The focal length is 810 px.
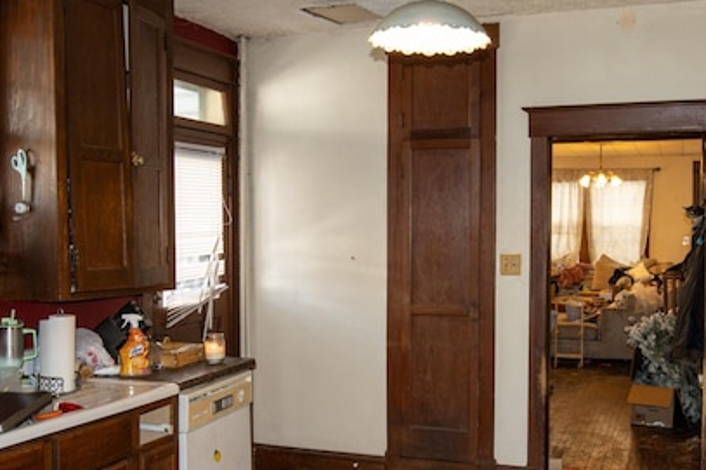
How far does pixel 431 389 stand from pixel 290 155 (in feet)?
5.25

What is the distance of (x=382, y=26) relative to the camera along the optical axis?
94.2 inches

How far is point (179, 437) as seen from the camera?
3.32 m

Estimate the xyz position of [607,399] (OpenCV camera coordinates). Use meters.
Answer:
(2.22, 1.44, 6.88)

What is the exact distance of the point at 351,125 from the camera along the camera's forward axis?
4682 millimetres

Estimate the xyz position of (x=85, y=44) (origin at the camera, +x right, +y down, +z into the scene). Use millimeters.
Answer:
(-1042, -745, 3280)

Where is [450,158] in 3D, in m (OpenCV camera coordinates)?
(0.54, -0.42, 4.45)

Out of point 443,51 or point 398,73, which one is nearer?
point 443,51

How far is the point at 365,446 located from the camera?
4.66 m

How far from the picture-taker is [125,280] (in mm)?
3477

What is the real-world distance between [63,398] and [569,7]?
304cm

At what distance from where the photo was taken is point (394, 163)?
4.55 meters

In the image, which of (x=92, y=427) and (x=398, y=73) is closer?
(x=92, y=427)

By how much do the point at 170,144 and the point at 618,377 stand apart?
5728mm

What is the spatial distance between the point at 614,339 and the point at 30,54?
697cm

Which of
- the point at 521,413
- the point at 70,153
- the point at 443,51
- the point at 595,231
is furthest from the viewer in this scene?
the point at 595,231

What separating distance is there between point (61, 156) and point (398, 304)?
2080 millimetres

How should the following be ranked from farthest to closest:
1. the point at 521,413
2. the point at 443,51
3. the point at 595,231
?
1. the point at 595,231
2. the point at 521,413
3. the point at 443,51

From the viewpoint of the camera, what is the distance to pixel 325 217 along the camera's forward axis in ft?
15.7

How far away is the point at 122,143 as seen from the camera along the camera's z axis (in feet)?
11.3

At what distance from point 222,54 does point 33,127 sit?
1798mm

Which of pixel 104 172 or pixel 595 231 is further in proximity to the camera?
pixel 595 231

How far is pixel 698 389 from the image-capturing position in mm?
5862
